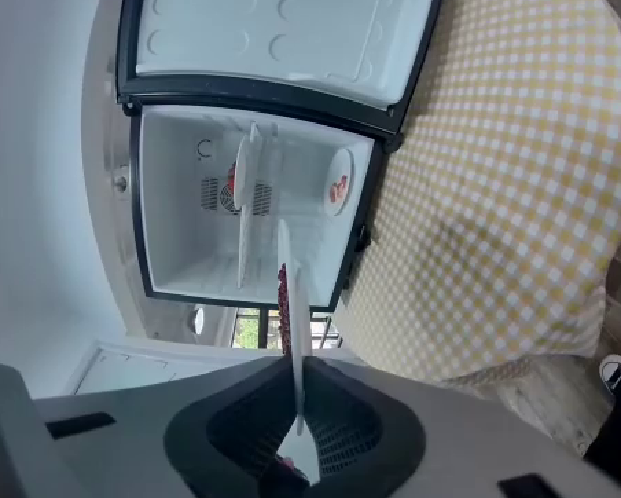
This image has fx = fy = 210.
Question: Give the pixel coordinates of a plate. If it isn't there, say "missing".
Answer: column 297, row 332

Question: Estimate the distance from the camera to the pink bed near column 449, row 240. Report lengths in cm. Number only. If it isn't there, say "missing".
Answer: missing

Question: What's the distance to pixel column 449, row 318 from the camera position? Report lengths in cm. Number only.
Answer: 22.6

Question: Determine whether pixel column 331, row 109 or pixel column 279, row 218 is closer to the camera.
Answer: pixel column 331, row 109

